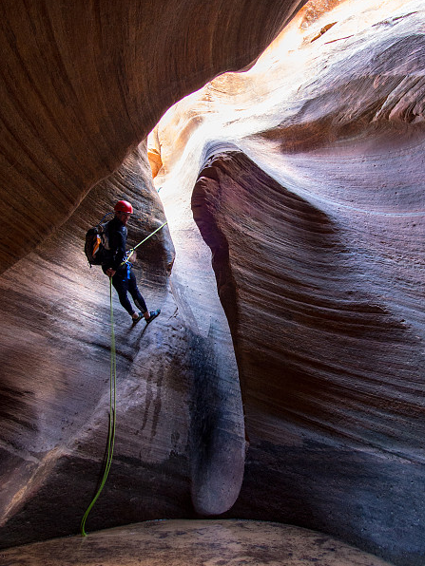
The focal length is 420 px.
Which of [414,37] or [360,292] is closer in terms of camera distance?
[360,292]

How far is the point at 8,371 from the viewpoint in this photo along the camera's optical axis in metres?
5.42

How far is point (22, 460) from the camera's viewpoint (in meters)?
5.05

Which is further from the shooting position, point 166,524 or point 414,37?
point 414,37

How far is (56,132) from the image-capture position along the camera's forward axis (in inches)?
123

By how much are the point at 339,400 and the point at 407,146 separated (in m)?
3.84

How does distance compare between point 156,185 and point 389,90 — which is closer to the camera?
point 389,90

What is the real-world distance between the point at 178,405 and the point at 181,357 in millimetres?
705

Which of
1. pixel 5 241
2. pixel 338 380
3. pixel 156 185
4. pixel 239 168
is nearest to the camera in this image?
pixel 5 241

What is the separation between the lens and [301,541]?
410 centimetres

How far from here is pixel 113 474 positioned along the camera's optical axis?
4.97 meters

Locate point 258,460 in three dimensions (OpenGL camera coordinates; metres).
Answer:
(0.52, -1.97, -4.82)

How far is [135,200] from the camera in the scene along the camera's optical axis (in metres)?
6.79

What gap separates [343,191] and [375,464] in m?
3.79

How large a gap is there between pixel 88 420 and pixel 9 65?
4.01 m

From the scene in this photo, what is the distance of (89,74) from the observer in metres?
3.09

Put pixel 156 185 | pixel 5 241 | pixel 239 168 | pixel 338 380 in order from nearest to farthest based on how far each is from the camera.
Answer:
pixel 5 241 → pixel 338 380 → pixel 239 168 → pixel 156 185

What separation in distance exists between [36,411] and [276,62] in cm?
1263

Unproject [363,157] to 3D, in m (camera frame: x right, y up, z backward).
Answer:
(2.40, 2.00, -6.55)

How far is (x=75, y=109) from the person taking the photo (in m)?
3.15

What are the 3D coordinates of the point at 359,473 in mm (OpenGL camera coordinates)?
(1464, -1879, -4247)

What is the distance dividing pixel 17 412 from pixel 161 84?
4185 millimetres

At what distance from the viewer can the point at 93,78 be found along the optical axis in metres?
3.13
